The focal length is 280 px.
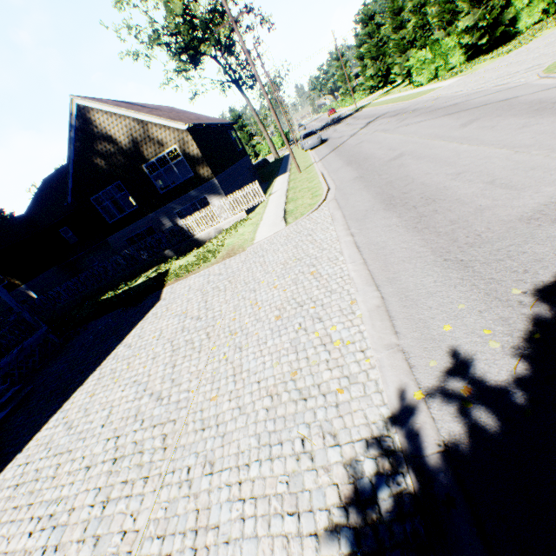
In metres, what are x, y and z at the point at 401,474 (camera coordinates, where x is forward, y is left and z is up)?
(2.56, -1.14, -1.81)

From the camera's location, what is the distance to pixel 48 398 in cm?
792

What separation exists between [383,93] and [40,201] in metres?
53.2

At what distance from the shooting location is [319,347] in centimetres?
438

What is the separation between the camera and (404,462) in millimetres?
2629

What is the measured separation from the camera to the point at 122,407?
5750 mm

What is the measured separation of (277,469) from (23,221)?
36138mm

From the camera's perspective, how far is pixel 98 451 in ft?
16.2

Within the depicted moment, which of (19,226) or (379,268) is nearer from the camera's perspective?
(379,268)

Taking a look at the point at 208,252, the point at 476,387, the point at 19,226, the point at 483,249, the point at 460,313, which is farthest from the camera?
the point at 19,226

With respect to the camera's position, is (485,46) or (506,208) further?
(485,46)

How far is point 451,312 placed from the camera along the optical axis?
3.79 metres

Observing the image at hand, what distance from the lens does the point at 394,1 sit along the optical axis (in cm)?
3262

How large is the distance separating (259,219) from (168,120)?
936cm

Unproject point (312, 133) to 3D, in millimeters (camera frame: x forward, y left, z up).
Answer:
(28422, -3508, 14788)

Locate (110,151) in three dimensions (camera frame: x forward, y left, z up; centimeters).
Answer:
(1852, 1114, 842)

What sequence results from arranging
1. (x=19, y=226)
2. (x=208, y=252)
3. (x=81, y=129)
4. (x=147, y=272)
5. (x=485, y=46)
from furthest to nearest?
(x=19, y=226)
(x=485, y=46)
(x=81, y=129)
(x=147, y=272)
(x=208, y=252)

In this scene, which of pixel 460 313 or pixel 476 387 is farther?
pixel 460 313

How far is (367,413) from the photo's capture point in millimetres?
3170

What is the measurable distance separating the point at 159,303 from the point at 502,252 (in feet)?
32.7

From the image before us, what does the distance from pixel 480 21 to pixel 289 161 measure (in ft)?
63.4

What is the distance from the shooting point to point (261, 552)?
2549 mm

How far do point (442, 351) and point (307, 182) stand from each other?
43.4 feet
